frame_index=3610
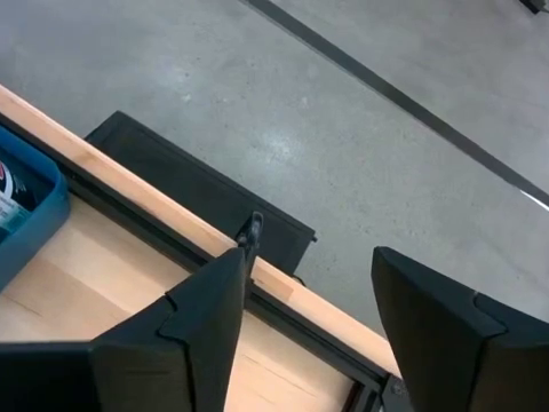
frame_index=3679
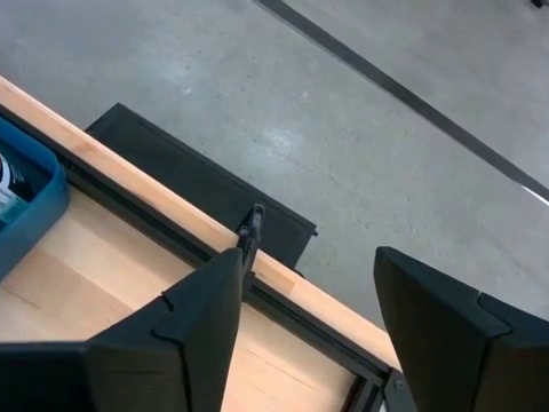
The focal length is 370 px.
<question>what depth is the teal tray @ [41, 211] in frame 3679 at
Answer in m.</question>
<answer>0.26 metres from the camera.</answer>
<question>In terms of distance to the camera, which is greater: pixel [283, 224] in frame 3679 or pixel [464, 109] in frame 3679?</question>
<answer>Pixel [464, 109] in frame 3679 lies farther out.</answer>
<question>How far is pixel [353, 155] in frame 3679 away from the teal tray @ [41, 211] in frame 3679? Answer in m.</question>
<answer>1.21 metres</answer>
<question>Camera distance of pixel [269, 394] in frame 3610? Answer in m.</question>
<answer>Roughly 0.30 metres from the viewpoint.</answer>
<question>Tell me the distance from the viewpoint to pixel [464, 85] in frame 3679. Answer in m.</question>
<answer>Roughly 1.59 metres.</answer>
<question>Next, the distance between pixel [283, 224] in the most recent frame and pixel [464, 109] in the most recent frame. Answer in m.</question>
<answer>It's about 1.24 metres.</answer>
